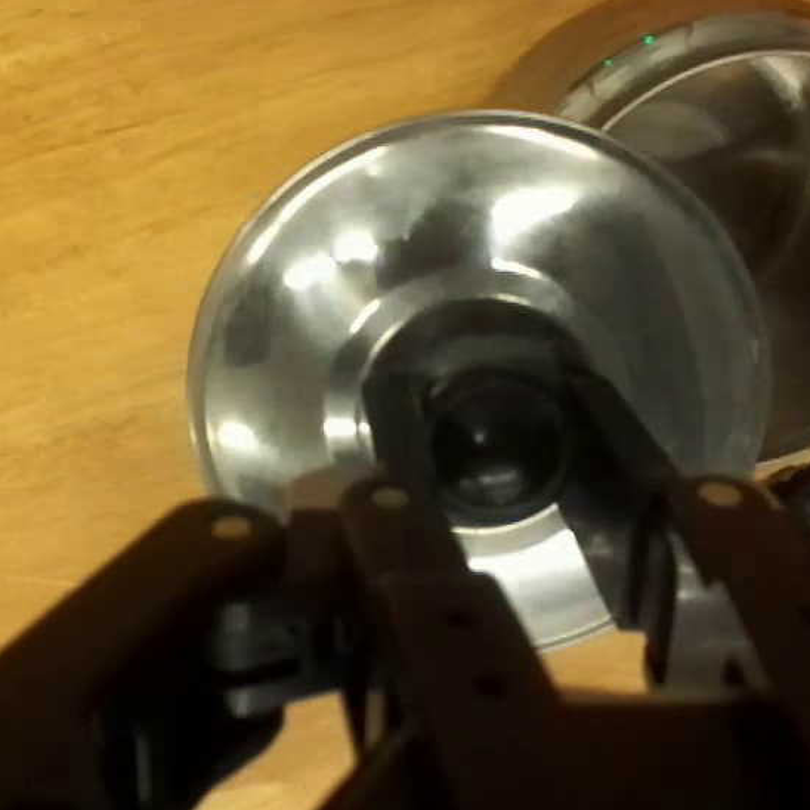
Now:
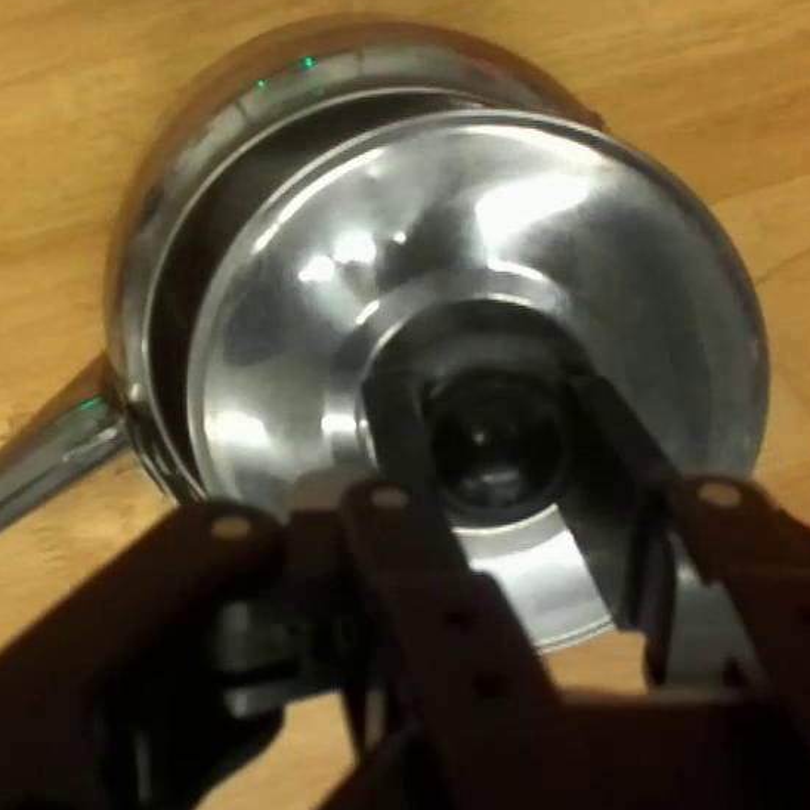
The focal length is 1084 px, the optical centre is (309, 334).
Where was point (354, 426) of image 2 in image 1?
moved
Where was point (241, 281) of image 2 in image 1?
moved
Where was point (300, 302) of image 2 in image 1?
moved
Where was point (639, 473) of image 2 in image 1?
on the gripper
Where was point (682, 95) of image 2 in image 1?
out of view
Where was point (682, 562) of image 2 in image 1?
on the gripper
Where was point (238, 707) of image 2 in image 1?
on the gripper
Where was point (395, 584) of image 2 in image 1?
on the gripper
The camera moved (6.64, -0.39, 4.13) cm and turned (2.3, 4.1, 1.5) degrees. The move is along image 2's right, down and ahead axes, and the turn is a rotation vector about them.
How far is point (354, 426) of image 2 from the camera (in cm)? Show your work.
In image 1: it moved, so can't triangulate
Depth by eye: about 17.6 cm
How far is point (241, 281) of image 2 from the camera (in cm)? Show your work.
In image 1: it moved, so can't triangulate
Depth by eye: about 17.2 cm
